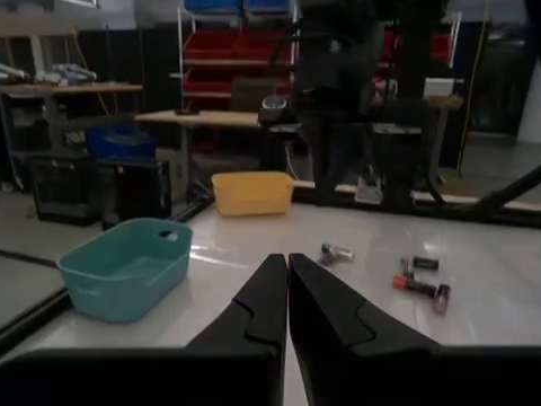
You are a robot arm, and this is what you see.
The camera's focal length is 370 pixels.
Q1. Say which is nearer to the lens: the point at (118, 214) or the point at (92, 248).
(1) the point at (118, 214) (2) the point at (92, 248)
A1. 2

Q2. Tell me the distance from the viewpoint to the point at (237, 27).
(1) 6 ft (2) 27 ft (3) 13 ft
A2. 3

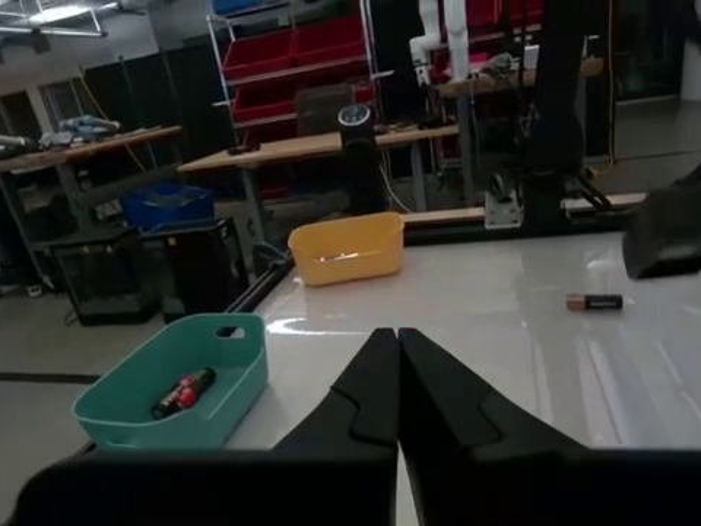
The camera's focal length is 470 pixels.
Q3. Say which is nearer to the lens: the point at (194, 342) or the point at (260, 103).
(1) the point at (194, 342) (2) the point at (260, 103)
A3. 1

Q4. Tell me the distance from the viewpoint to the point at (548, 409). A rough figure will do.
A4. 1 ft.

